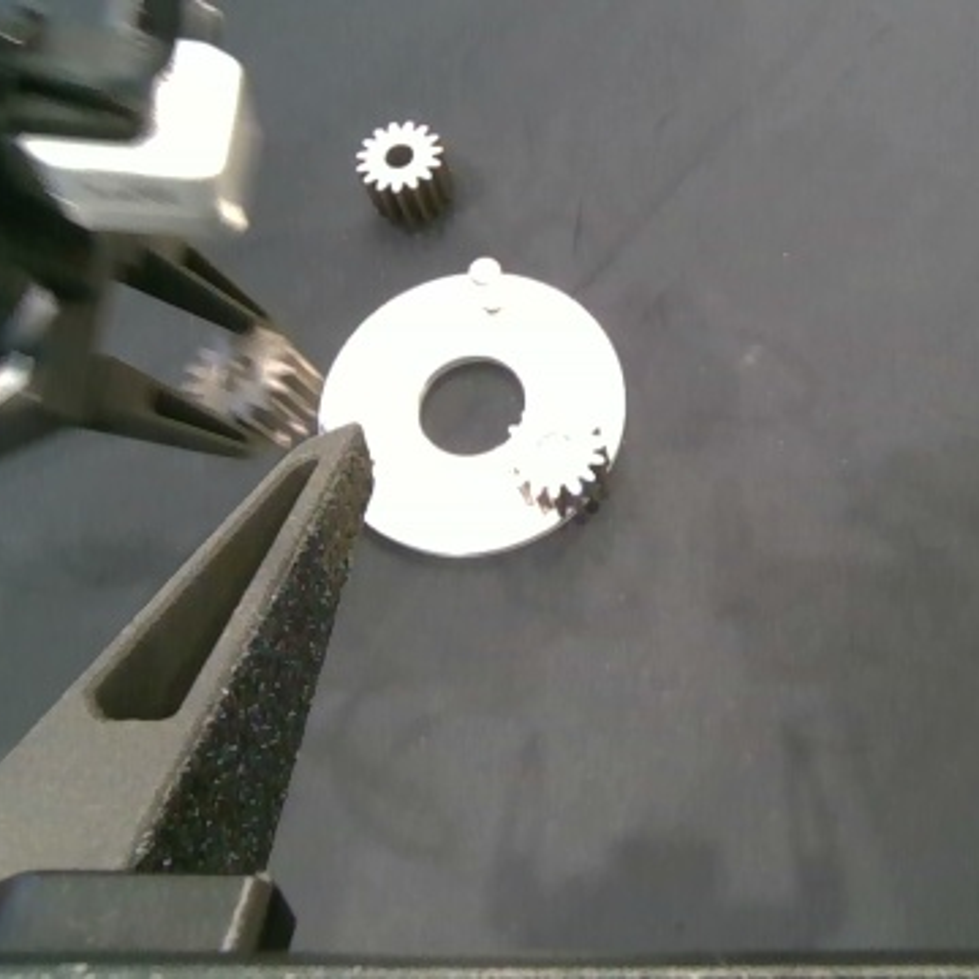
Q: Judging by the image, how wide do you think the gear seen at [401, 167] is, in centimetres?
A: 3.9
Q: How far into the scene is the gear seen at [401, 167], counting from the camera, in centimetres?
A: 43.9
